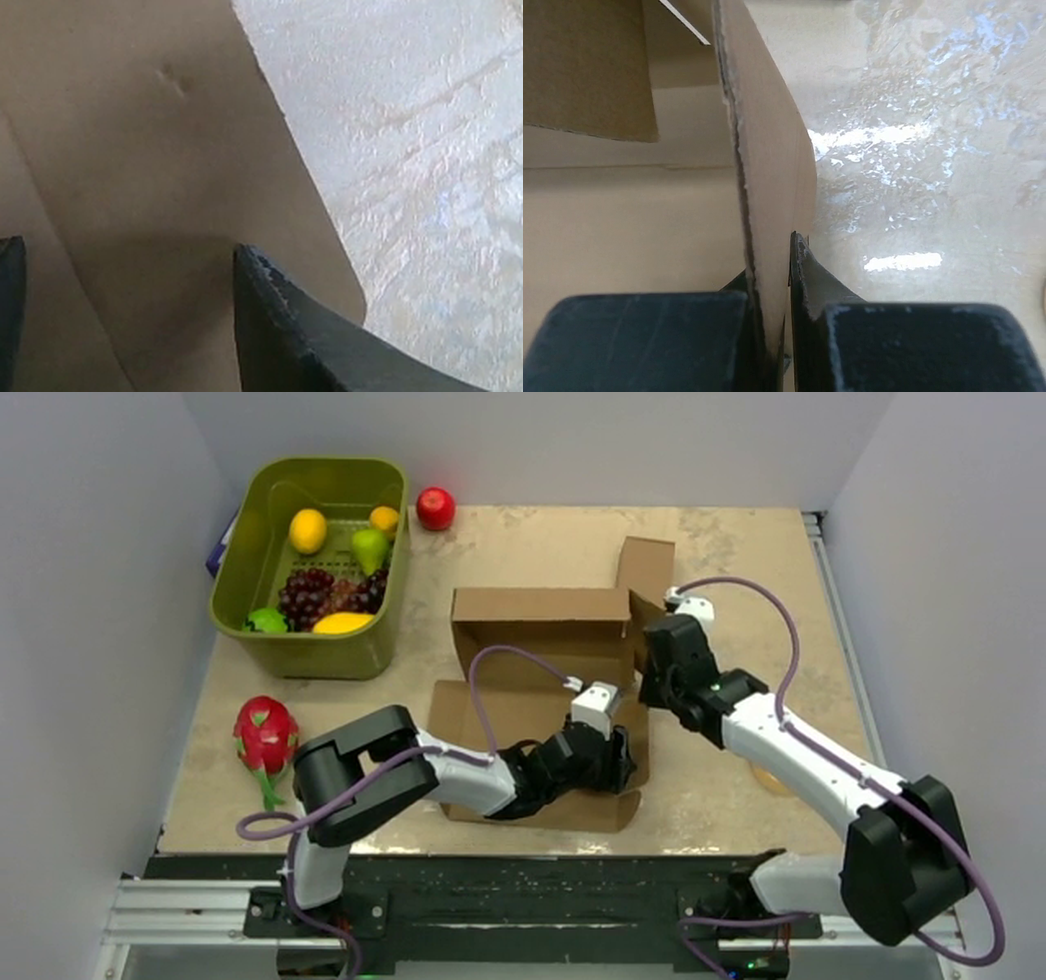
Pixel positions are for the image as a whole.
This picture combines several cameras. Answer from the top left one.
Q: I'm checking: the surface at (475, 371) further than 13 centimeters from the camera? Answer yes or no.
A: Yes
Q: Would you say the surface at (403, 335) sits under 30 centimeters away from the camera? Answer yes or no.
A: Yes
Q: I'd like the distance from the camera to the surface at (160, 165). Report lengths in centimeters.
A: 16.0
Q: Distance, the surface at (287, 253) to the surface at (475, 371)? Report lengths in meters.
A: 0.089
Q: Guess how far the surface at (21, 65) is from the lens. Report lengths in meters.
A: 0.149
